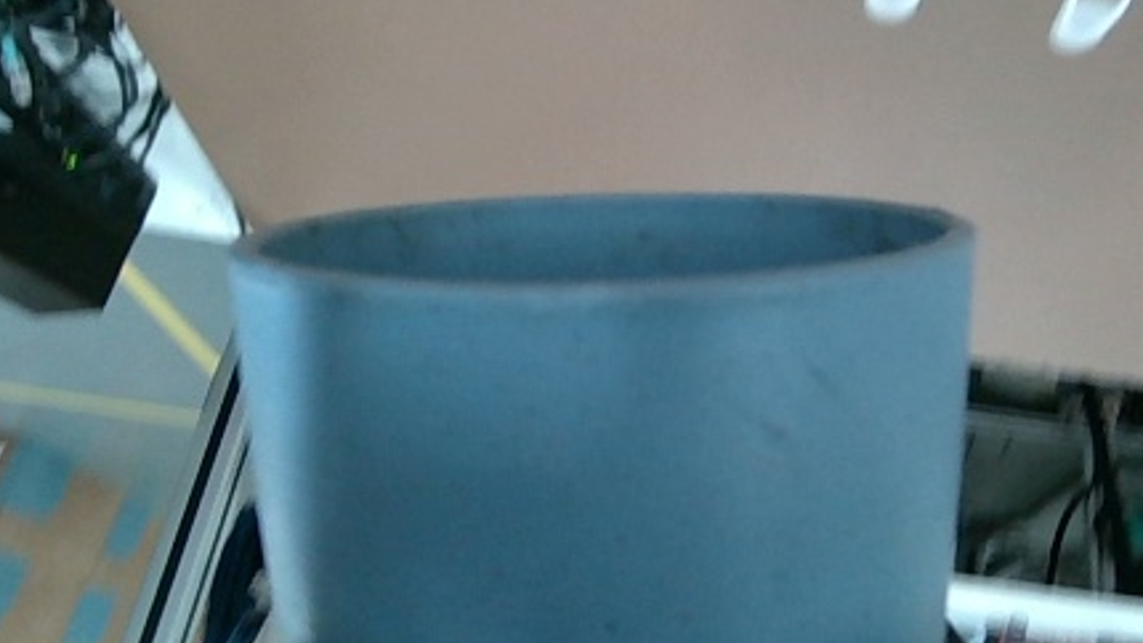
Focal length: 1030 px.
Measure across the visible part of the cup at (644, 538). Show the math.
True size ≈ 6.6 cm
Edge pixels: (264, 538), (952, 538)
Apparent size = 952 - 264 = 688 px
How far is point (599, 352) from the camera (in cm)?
7.7
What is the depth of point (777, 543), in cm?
8.4
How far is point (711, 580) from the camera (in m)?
0.083
